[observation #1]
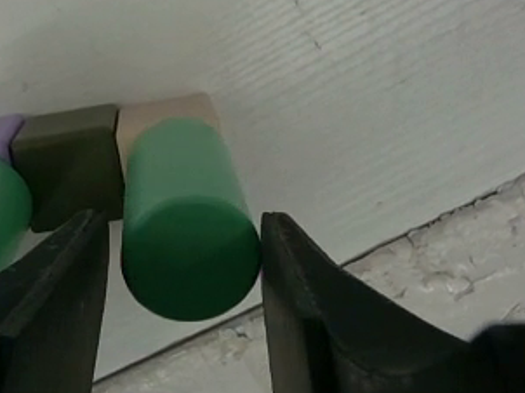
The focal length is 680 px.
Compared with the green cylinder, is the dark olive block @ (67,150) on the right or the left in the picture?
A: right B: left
B: left
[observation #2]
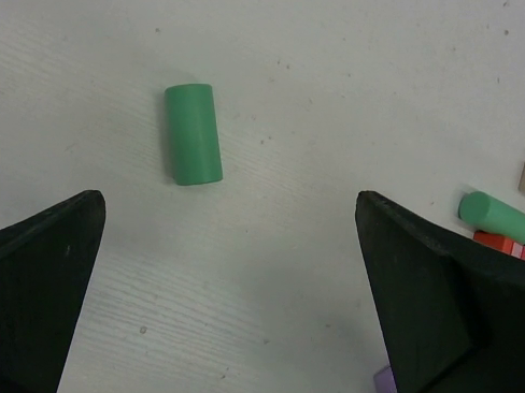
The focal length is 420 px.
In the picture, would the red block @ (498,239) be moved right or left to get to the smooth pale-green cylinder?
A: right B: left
B: left
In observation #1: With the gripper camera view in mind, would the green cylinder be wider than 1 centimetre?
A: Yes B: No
A: Yes
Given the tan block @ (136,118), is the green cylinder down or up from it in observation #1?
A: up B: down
B: down
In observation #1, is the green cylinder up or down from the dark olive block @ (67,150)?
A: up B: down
B: down
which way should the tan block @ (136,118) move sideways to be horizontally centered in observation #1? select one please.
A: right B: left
A: right
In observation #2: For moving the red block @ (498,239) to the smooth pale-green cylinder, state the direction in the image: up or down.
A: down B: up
B: up
